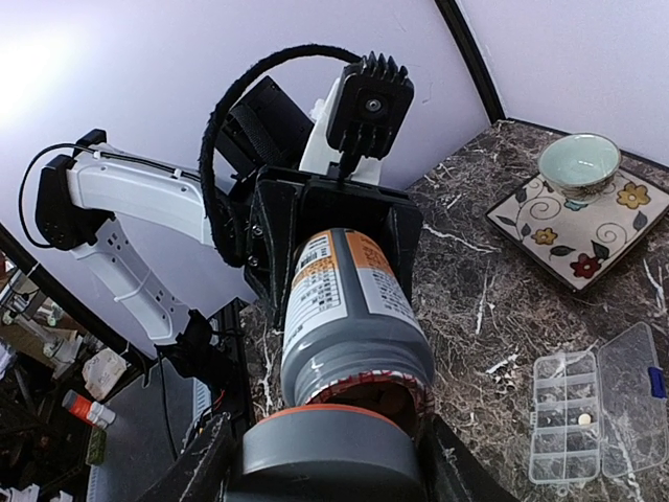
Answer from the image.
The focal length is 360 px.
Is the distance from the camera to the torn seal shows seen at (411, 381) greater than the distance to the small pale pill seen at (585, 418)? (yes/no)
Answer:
no
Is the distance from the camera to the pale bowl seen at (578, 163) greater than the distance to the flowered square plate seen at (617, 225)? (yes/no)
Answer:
yes
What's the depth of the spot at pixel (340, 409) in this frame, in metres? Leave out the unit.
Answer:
0.078
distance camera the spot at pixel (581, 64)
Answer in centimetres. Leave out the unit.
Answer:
41.7
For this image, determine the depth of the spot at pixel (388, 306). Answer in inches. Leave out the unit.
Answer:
4.4
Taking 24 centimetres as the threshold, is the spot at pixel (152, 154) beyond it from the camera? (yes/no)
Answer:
yes
